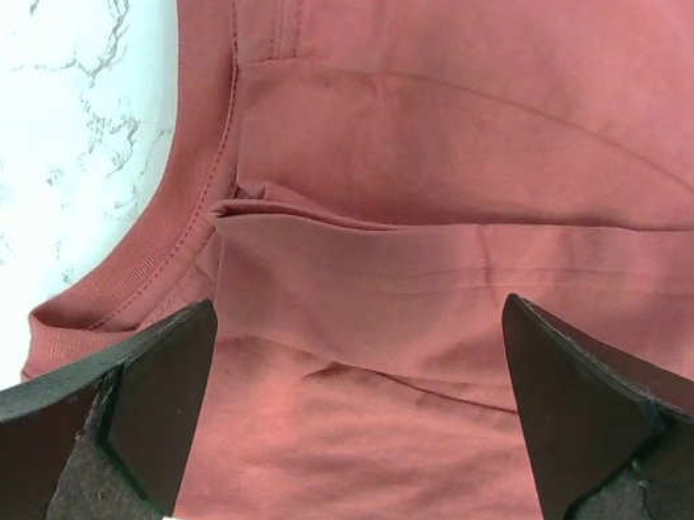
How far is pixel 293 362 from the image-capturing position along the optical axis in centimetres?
18.5

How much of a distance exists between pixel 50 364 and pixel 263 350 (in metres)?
0.07

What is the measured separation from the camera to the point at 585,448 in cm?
9.5

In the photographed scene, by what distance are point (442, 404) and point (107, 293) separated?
0.12 m

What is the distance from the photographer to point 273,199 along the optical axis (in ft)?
0.48

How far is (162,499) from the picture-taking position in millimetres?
113

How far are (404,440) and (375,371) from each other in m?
0.03

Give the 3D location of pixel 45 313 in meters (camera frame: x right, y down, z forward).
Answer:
(-0.102, 0.018, 0.177)

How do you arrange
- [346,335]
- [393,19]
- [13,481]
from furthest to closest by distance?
1. [346,335]
2. [393,19]
3. [13,481]

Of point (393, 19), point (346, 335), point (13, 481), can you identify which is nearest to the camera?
point (13, 481)

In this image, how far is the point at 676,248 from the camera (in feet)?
0.57

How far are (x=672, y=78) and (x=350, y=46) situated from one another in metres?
0.11

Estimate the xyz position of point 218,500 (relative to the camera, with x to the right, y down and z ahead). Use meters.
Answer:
(-0.047, 0.088, 0.190)

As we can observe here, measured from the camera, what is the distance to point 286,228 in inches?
5.84

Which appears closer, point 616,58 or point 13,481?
point 13,481

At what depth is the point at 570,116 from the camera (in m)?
0.17

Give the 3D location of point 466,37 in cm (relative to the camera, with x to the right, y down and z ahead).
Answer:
(3.8, -7.1, 16.3)

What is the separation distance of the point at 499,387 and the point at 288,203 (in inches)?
4.07

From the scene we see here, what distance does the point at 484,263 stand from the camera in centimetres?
17.8

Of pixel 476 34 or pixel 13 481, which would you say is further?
pixel 476 34

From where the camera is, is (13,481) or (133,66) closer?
(13,481)

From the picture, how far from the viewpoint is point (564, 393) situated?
0.341 ft

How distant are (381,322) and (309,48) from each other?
0.302 feet
